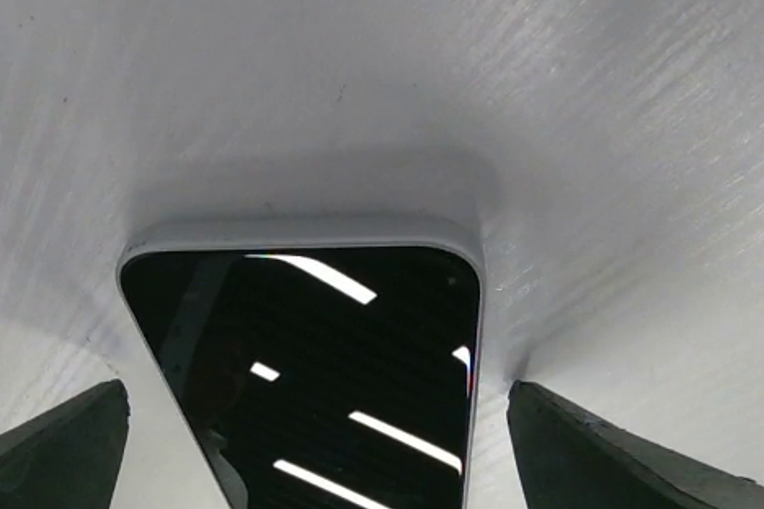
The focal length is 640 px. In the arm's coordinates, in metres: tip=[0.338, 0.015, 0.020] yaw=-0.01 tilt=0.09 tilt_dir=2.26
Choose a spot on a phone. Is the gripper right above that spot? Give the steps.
Phone: at (320, 393)
Going straight down, the gripper lands at: (316, 390)
Gap right in the picture ≈ 0.001 m
Gap up in the picture ≈ -0.001 m
Picture right, in the arm's axes = (cos(yaw), sin(yaw)) = (cos(-0.01), sin(-0.01)) = (1.000, -0.010)
Picture up, in the arm's axes = (-sin(yaw), cos(yaw)) = (0.010, 1.000)
Move = gap right × picture right + gap up × picture up = 0.001 × (1.000, -0.010) + (-0.001) × (0.010, 1.000) = (0.001, -0.001) m
New position = tip + move = (0.338, 0.015) + (0.001, -0.001) = (0.339, 0.014) m
Distance to move = √(0.001² + (-0.001)²) = 0.001 m
Lined up (within 0.02 m)? 0.001 < 0.02, so yes
